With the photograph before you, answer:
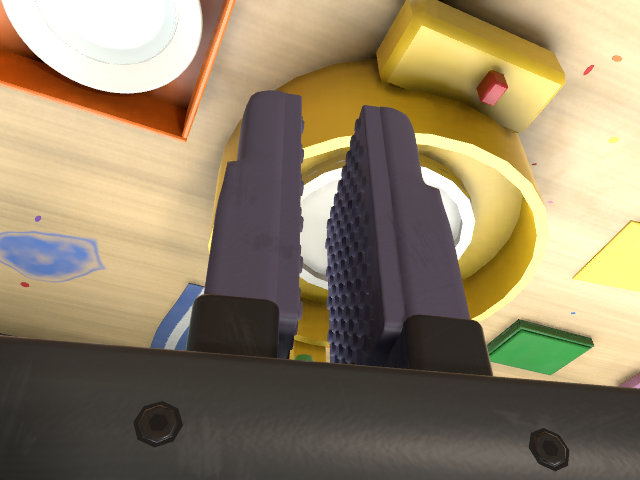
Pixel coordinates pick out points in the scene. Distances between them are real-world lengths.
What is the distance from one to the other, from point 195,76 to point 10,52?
115mm

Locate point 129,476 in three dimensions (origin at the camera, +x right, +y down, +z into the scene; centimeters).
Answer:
(-1.8, 2.3, 5.7)

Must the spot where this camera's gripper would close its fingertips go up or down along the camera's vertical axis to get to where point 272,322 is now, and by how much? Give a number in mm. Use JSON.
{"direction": "down", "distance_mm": 26}

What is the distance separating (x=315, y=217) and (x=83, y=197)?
192 mm

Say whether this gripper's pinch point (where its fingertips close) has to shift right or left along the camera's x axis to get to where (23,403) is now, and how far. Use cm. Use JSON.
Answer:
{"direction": "left", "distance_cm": 2.9}

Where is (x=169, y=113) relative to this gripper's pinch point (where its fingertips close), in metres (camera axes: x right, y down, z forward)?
(-0.100, -0.070, 0.269)

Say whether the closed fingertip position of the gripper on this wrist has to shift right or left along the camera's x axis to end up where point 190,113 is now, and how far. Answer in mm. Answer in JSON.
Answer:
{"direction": "left", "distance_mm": 81}

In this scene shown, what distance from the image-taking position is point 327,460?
2.43 inches

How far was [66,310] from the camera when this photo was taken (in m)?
0.60

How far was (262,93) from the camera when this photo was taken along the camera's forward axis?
0.369 ft

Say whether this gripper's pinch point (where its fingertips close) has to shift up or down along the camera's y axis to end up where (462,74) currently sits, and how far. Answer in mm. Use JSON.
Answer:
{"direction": "up", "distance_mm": 84}

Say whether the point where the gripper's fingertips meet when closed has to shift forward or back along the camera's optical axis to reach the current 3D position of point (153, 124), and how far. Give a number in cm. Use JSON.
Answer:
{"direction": "forward", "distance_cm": 25.6}

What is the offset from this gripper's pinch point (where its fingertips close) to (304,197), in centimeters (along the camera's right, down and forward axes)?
(-1.0, -1.4, 28.2)

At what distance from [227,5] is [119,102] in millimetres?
109

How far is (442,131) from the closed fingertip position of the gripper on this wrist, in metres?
0.23

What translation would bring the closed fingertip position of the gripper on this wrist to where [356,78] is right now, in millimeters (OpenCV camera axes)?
(24, -86, 245)

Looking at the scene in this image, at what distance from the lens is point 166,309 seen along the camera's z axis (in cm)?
59.8

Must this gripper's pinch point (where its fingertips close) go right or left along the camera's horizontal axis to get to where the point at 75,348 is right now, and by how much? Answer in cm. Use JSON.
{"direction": "left", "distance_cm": 2.6}

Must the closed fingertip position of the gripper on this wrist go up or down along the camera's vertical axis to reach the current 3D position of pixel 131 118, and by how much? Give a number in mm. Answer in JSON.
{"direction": "up", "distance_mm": 62}

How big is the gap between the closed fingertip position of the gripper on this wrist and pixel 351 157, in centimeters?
1.3
